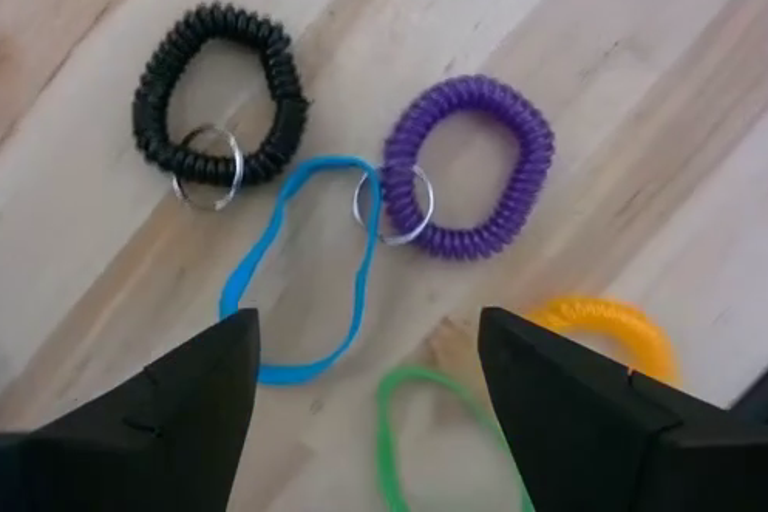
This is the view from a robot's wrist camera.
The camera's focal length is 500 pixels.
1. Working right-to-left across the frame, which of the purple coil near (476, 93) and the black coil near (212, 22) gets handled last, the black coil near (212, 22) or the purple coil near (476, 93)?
the black coil
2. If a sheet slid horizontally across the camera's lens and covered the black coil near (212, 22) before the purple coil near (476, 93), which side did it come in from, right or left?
left
